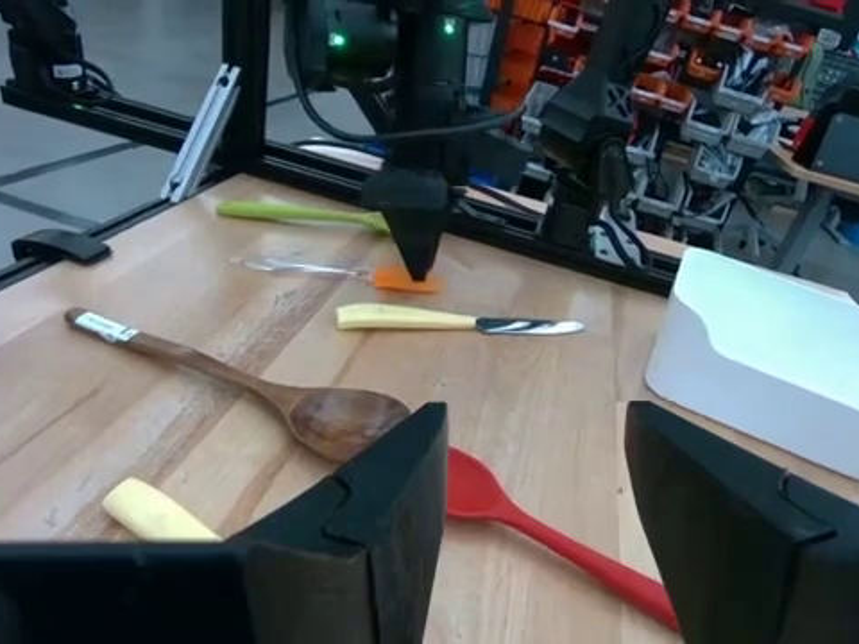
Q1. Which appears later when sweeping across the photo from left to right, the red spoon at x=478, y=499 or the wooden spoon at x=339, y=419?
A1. The red spoon

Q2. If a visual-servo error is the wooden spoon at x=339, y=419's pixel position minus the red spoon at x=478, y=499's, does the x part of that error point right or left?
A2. Left

